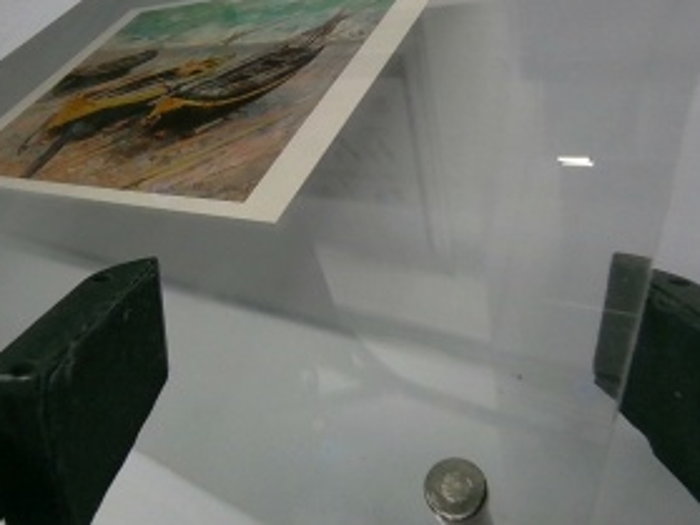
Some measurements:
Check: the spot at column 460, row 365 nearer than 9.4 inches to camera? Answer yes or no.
Yes

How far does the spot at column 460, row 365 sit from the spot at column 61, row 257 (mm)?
190 millimetres

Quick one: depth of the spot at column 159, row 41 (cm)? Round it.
23 centimetres

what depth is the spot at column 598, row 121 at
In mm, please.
160 millimetres

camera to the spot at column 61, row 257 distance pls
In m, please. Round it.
0.24 metres

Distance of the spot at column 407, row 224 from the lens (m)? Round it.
0.17 metres

